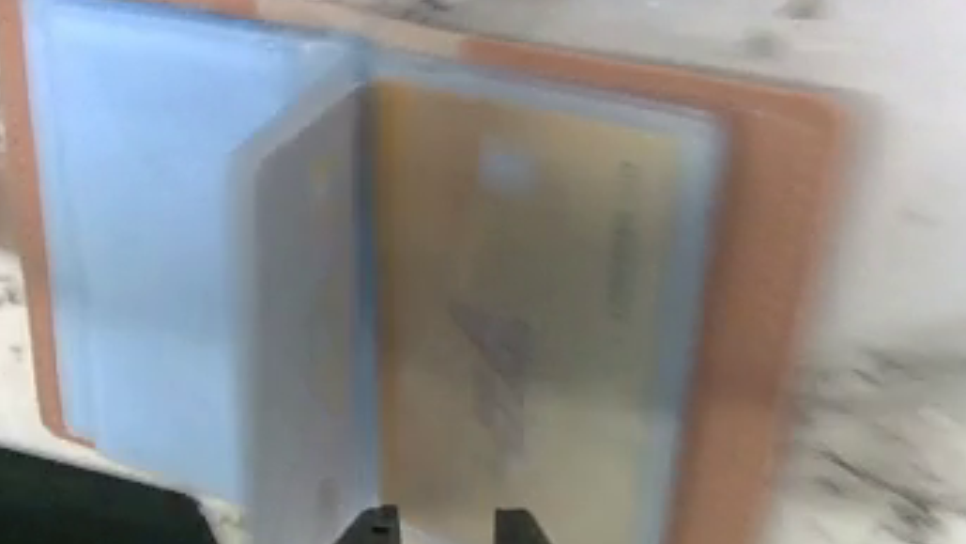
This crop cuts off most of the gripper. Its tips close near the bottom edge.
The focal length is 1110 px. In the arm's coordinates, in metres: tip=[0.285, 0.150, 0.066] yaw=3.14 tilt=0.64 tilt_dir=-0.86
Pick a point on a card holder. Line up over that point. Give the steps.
Card holder: pixel (356, 260)
Spot straight below the gripper: (567, 414)
Offset right in the image ≈ -0.038 m
Offset up in the image ≈ 0.023 m
Image right, in the arm's axes = (cos(yaw), sin(yaw)) = (cos(3.14), sin(3.14)) = (-1.000, 0.002)
Image up, in the arm's axes = (-sin(yaw), cos(yaw)) = (-0.002, -1.000)
Move = offset right × image right + offset up × image up = -0.038 × (-1.000, 0.002) + 0.023 × (-0.002, -1.000) = (0.038, -0.023) m
Target = tip + move = (0.285, 0.150) + (0.038, -0.023) = (0.323, 0.127) m
Distance to move = √(0.038² + (-0.023)²) = 0.044 m
Lined up before moving (within 0.02 m)? 0.044 ≥ 0.02, so no
